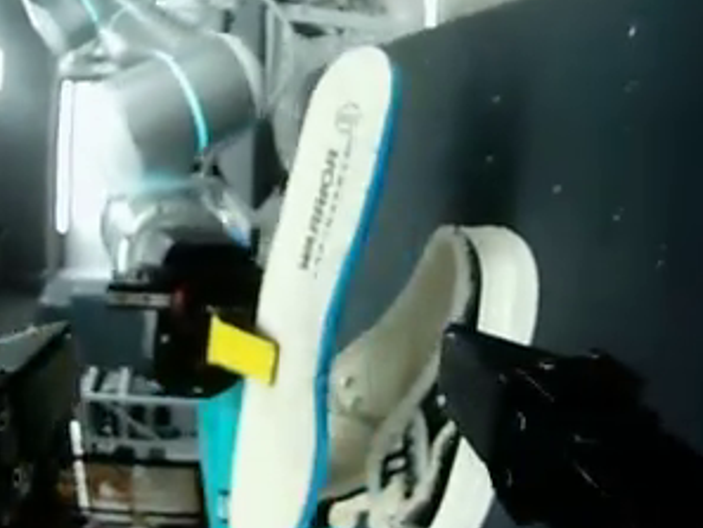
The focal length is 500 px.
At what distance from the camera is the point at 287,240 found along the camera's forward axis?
8.87 inches

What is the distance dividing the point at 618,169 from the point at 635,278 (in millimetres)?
54

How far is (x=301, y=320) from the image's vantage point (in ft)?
0.684

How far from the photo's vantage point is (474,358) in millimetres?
97

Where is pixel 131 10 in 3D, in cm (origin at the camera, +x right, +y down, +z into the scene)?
(-27.4, -31.7, 53.0)

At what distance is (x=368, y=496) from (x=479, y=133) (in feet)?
0.859

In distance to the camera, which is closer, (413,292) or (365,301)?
(413,292)

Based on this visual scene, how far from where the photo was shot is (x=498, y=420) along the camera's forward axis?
0.087 metres

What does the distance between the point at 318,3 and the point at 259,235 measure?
206.5 centimetres

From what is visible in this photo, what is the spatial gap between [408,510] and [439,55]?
0.351m

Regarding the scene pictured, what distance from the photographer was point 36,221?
429.3 cm

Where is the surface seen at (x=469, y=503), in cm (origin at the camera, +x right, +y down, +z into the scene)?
(8.8, 16.8, 31.6)

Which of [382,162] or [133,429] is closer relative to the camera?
[382,162]

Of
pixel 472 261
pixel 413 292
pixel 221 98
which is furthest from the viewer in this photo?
pixel 221 98

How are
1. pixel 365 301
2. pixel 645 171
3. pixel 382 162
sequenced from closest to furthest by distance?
1. pixel 382 162
2. pixel 645 171
3. pixel 365 301

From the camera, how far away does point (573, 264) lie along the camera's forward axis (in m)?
0.263

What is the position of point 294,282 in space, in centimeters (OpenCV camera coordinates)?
(-2.4, 0.8, 21.7)

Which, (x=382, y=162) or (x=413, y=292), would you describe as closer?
(x=382, y=162)

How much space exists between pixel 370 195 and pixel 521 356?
97 millimetres

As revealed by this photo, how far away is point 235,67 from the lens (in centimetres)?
42.0

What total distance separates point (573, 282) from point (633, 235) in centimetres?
5.0

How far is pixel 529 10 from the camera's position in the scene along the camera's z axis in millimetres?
278

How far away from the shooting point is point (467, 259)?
0.943ft
